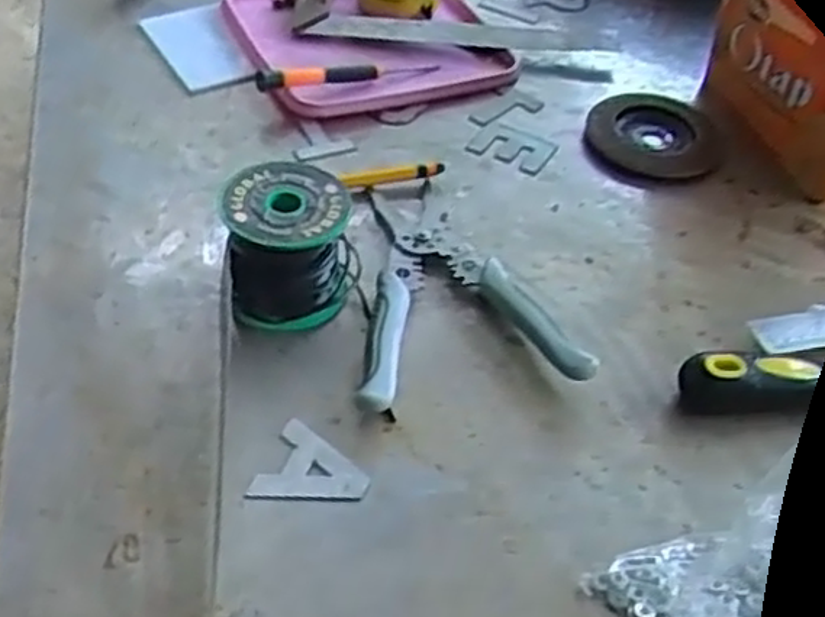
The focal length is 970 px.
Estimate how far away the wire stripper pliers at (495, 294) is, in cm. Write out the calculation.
Edges: (364, 362), (598, 362)
Actual span across the line of sight: about 13.6 cm
Span in pixels = 598 - 364 = 234 px
Distance = focal length * actual span / span in pixels = 970 * 13.6 / 234 = 56.4 cm
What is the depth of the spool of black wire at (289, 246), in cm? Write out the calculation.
Edges: (289, 160), (290, 332)
Actual span across the line of sight: about 9.6 cm
Span in pixels = sqrt((290 - 289)^2 + (332 - 160)^2) = 172 px
Distance = focal length * actual span / span in pixels = 970 * 9.6 / 172 = 54.1 cm
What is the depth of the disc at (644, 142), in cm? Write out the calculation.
Edges: (584, 123), (721, 151)
Actual span across the line of sight: about 10.1 cm
Span in pixels = sqrt((721 - 584)^2 + (151 - 123)^2) = 140 px
Distance = focal length * actual span / span in pixels = 970 * 10.1 / 140 = 70.0 cm
